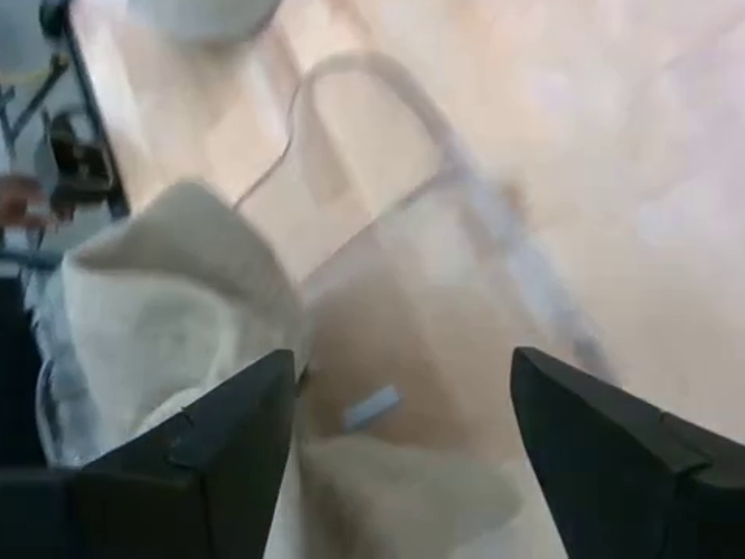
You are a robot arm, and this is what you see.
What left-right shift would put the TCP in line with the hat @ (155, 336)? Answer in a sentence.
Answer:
The lateral move that lines the hand up with the hat @ (155, 336) is 3.4 inches to the left.
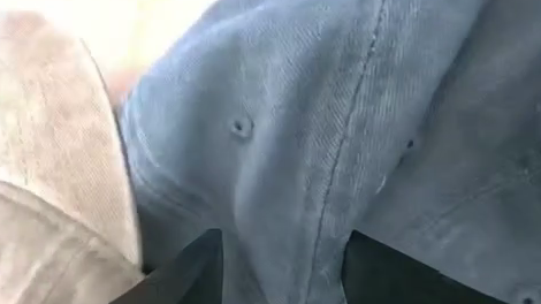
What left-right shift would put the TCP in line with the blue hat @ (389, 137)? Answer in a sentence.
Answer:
The lateral move that lines the hand up with the blue hat @ (389, 137) is 1.1 inches to the right.
